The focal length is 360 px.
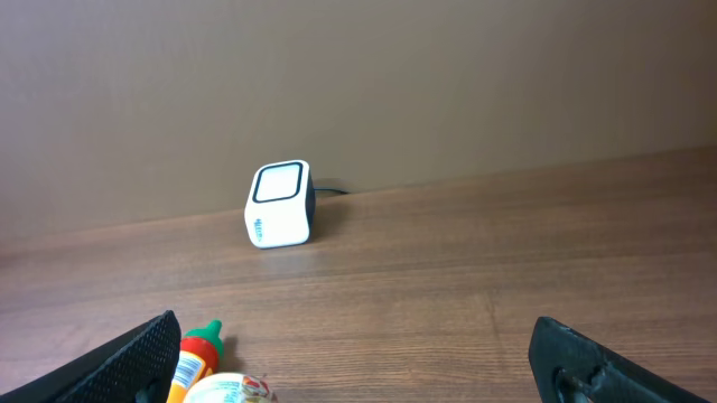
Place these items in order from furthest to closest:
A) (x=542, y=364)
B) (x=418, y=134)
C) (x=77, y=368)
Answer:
1. (x=418, y=134)
2. (x=542, y=364)
3. (x=77, y=368)

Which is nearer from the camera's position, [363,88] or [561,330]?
[561,330]

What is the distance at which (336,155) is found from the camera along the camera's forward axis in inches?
24.48

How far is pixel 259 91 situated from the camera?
1.914 feet

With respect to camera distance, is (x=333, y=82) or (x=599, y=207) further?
(x=333, y=82)

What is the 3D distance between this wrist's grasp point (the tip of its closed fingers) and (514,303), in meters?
0.299

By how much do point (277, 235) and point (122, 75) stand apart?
1.242 feet

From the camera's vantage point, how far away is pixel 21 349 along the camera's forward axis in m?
0.419

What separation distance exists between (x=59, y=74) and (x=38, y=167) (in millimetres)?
201

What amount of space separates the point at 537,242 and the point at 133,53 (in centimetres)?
64.7

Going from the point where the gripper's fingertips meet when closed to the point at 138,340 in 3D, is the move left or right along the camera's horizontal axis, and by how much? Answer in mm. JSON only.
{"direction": "left", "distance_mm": 46}

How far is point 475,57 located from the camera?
1.753ft

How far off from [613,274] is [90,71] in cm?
78.1

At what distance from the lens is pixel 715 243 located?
368 millimetres

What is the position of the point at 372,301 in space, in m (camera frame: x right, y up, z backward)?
(0.018, -0.107, -0.383)

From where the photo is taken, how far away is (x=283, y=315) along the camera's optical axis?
39.0cm

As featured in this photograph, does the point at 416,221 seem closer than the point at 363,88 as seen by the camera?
Yes

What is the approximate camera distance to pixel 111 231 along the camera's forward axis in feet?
2.289

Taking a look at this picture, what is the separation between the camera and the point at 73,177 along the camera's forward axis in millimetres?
684

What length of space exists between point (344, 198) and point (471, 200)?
213 mm

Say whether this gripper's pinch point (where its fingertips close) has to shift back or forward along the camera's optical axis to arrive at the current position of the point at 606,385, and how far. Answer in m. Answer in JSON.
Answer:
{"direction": "back", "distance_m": 0.028}

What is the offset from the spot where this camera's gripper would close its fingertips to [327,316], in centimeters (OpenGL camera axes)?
(-2.8, -8.6, -28.2)

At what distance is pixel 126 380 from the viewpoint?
7.3 centimetres

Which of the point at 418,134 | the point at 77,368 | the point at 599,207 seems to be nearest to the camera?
the point at 77,368

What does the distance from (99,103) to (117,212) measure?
215mm

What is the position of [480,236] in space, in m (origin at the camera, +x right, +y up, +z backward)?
(0.156, -0.046, -0.455)

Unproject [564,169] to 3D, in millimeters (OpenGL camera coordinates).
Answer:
(334, 49, -579)
